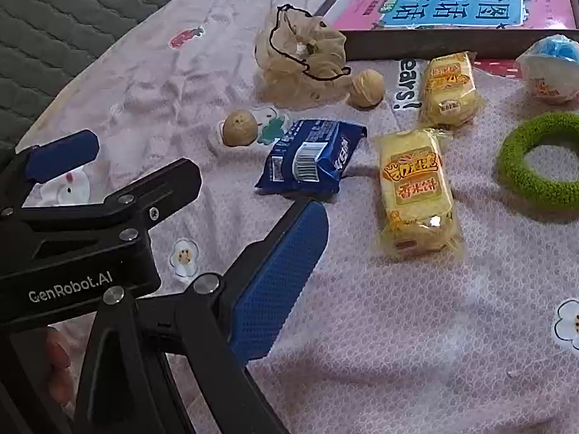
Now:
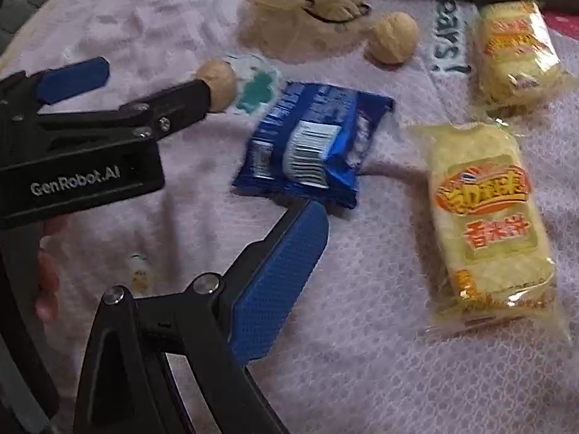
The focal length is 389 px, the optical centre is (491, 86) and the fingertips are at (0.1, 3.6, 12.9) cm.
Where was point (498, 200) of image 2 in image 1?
[420, 171]
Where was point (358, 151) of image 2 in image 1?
[341, 161]
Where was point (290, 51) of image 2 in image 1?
[294, 102]
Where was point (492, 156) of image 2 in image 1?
[419, 147]
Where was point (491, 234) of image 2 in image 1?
[413, 190]
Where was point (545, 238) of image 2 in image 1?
[448, 193]
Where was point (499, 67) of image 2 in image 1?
[432, 97]
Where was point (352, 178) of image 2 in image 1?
[336, 175]
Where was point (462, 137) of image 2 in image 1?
[401, 138]
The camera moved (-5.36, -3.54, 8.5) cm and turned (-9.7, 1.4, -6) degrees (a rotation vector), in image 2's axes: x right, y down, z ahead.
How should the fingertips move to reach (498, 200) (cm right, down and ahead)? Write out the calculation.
Same point in image 1: (420, 171)
Lens distortion: small
Without the rotation = (420, 171) rotated by (9.7, -1.4, 6) degrees = (407, 96)
Shift in y = 96 - 200 = -104 px
Pixels from centre = 96 - 86 = 10 px
Depth = (focal length * move down - pixels from centre * move ahead) / shift = (389 * (-3.54) - 10 * 8.5) / (-104) = (-1377.06 - 85) / (-104) = -1462.06 / (-104) = 14.1 cm
Right of the camera = (x - centre x) * depth / focal length = (498 - 491) * 14.1 / 389 = 0.3 cm
Down from the camera = (y - centre y) * depth / focal length = (200 - 86) * 14.1 / 389 = 4.1 cm
Offset = (right, down, depth) - fingertips = (0.3, 4.1, 14.1) - (0.1, 3.6, 12.9) = (0.2, 0.5, 1.2) cm
Between the fingers? maybe
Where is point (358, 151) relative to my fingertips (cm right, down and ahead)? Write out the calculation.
Same point in image 1: (341, 161)
Lens distortion: small
Without the rotation = (341, 161) rotated by (9.7, -1.4, 6) degrees = (329, 78)
Shift in y = 78 - 151 = -73 px
Pixels from centre = 78 - 86 = -8 px
Depth = (focal length * move down - pixels from centre * move ahead) / shift = (389 * (-3.54) - (-8) * 8.5) / (-73) = (-1377.06 - (-68)) / (-73) = -1309.06 / (-73) = 17.9 cm
Right of the camera: about -6.4 cm
Down from the camera: about 3.2 cm
Offset = (right, down, depth) - fingertips = (-6.4, 3.2, 17.9) - (0.1, 3.6, 12.9) = (-6.5, -0.4, 5.0) cm
Between the fingers? no
